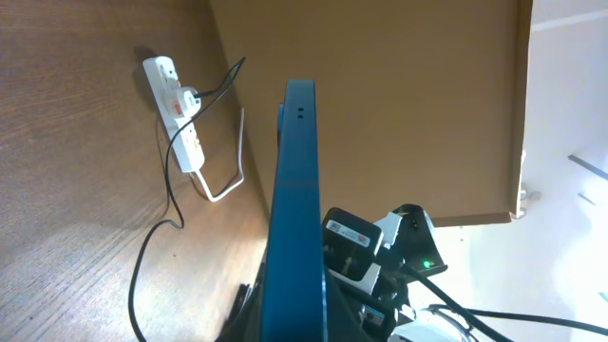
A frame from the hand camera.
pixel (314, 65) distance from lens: 83.8 cm
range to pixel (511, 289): 266.2 cm
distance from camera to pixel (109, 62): 42.8 cm
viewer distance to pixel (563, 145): 219.0 cm
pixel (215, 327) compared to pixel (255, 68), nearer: pixel (215, 327)
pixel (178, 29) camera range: 62.5 cm
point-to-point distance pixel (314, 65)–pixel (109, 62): 52.6 cm
